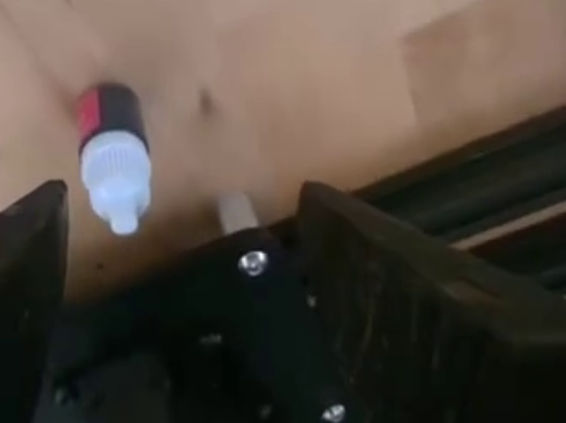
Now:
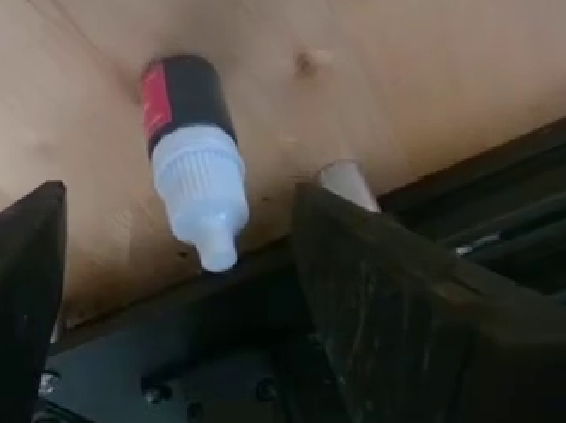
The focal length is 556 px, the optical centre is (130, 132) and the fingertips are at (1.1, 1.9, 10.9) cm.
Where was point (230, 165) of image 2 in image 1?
[142, 166]
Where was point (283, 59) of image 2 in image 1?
[191, 97]
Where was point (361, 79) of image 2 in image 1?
[247, 121]
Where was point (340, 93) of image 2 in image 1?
[232, 131]
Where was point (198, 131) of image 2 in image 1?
[120, 136]
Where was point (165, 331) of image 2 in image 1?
[78, 332]
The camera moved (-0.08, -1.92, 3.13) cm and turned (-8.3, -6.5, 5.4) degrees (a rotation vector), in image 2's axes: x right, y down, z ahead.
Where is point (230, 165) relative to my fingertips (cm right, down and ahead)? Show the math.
In image 1: (142, 166)
Lens distortion: small
Corrected for the turn = (142, 166) rotated by (8.3, 6.5, -5.4) degrees = (205, 81)
Shift in y = 81 − 165 = -84 px
Pixels from centre = 81 − 132 = -51 px
Depth = (focal length × move down − pixels from centre × move ahead) / shift = (556 × (-1.92) − (-51) × 3.13) / (-84) = (-1067.52 − (-159.63)) / (-84) = -907.89 / (-84) = 10.8 cm
Right of the camera = (x − centre x) × depth / focal length = (230 − 130) × 10.8 / 556 = 1.9 cm
Down from the camera = (y − centre y) × depth / focal length = (165 − 132) × 10.8 / 556 = 0.6 cm
Offset = (right, down, depth) − fingertips = (1.9, 0.6, 10.8) − (1.1, 1.9, 10.9) = (0.8, -1.3, -0.1) cm
Is that point where the fingertips would close? maybe
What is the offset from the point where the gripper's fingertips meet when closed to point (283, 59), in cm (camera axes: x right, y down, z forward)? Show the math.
In image 1: (191, 97)
Lens distortion: small
Corrected for the turn = (191, 97) rotated by (8.3, 6.5, -5.4) degrees = (250, 4)
Shift in y = 4 − 59 = -55 px
Pixels from centre = 4 − 132 = -128 px
Depth = (focal length × move down − pixels from centre × move ahead) / shift = (556 × (-1.92) − (-128) × 3.13) / (-55) = (-1067.52 − (-400.64)) / (-55) = -666.88 / (-55) = 12.1 cm
Right of the camera = (x − centre x) × depth / focal length = (283 − 130) × 12.1 / 556 = 3.3 cm
Down from the camera = (y − centre y) × depth / focal length = (59 − 132) × 12.1 / 556 = -1.6 cm
Offset = (right, down, depth) − fingertips = (3.3, -1.6, 12.1) − (1.1, 1.9, 10.9) = (2.2, -3.5, 1.2) cm
Is that point where the fingertips would close? no
